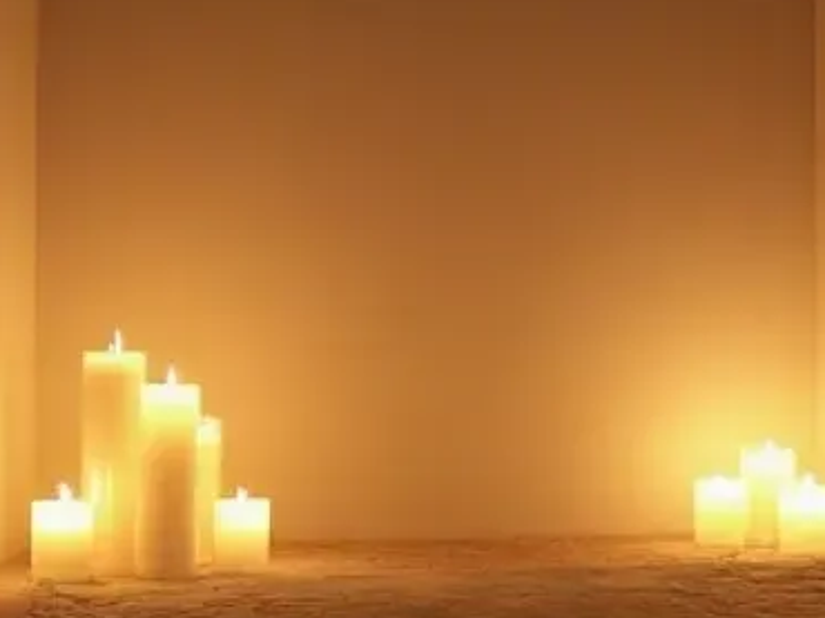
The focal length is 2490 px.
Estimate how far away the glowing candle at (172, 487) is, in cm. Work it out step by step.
Edge pixels: (171, 371), (167, 579)
Real size ≈ 29.4 cm
Apparent size = sqrt((171 - 167)^2 + (579 - 371)^2) = 208 px
Depth = focal length * real size / apparent size = 2490 * 29.4 / 208 = 352.0 cm
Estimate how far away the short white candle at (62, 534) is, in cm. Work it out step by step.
Edge pixels: (63, 482), (63, 584)
Real size ≈ 14.5 cm
Apparent size = 584 - 482 = 102 px
Depth = focal length * real size / apparent size = 2490 * 14.5 / 102 = 354.0 cm
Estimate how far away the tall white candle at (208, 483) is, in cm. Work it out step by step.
Edge pixels: (210, 416), (206, 569)
Real size ≈ 22.1 cm
Apparent size = sqrt((210 - 206)^2 + (569 - 416)^2) = 153 px
Depth = focal length * real size / apparent size = 2490 * 22.1 / 153 = 359.7 cm
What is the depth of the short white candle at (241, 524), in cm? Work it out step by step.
Edge pixels: (241, 487), (241, 571)
Real size ≈ 12.3 cm
Apparent size = 571 - 487 = 84 px
Depth = focal length * real size / apparent size = 2490 * 12.3 / 84 = 364.6 cm
